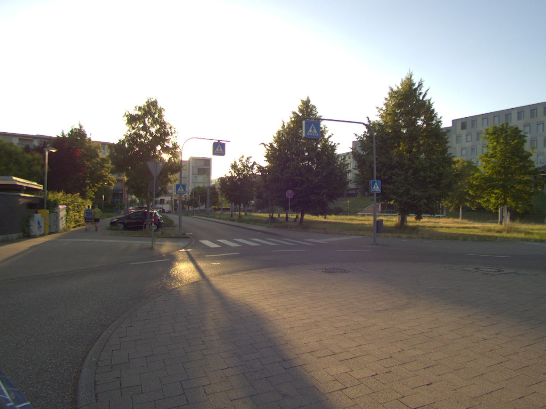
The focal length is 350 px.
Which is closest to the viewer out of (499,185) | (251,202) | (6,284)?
(6,284)

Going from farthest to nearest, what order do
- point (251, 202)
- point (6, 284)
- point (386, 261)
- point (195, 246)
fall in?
point (251, 202)
point (195, 246)
point (386, 261)
point (6, 284)

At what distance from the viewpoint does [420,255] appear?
13.4 meters

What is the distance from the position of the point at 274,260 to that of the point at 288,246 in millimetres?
5217

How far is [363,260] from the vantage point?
11604mm

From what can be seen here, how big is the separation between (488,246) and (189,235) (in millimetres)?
18443

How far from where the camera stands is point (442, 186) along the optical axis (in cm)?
2183

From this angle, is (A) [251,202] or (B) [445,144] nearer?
(B) [445,144]

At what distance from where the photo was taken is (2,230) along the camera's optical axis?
46.5 ft

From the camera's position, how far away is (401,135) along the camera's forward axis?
78.0 ft

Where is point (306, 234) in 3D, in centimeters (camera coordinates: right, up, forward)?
(236, -207, 2461)

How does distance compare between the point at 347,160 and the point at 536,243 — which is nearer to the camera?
the point at 536,243

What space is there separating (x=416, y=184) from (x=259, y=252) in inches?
513

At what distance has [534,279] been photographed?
801cm

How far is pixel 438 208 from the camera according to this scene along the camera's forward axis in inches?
949

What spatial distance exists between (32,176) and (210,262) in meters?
20.4

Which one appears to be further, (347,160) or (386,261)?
(347,160)

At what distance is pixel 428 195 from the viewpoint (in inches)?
853

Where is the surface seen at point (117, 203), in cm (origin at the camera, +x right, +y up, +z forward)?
(-3376, 16, 7513)

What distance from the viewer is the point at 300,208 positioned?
97.5 feet

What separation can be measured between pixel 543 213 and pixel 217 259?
229 feet

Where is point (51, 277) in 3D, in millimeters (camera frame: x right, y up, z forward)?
(-5816, -1862, 9056)

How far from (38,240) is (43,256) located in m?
5.94
